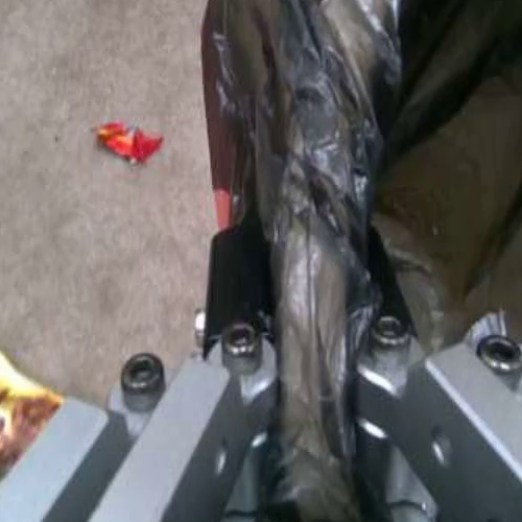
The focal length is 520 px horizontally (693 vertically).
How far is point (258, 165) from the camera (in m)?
0.132
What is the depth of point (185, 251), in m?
0.532
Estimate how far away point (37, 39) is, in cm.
63.3
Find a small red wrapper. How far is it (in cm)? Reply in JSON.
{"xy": [119, 137], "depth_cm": 57.5}
